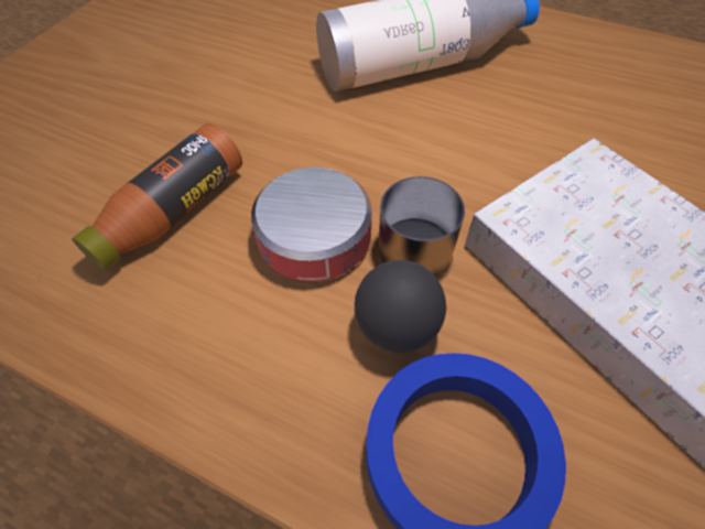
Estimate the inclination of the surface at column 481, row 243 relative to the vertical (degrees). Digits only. 0
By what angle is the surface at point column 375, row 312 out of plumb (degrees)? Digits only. 39
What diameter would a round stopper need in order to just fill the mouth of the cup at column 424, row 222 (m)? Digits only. 0.053
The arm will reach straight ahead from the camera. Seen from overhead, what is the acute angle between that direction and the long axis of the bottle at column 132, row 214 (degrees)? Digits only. 36
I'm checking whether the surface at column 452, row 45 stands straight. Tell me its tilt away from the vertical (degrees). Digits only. 4
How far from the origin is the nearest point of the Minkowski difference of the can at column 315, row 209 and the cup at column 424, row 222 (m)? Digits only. 0.006
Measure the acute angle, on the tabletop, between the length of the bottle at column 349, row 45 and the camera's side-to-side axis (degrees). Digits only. 20
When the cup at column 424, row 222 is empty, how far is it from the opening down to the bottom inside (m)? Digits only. 0.043
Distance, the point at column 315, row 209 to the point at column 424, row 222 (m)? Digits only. 0.086
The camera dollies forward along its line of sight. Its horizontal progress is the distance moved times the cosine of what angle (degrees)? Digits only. 56
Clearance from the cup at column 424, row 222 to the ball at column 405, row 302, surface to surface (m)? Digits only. 0.010
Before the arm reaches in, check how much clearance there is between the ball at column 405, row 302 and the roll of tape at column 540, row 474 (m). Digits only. 0.007
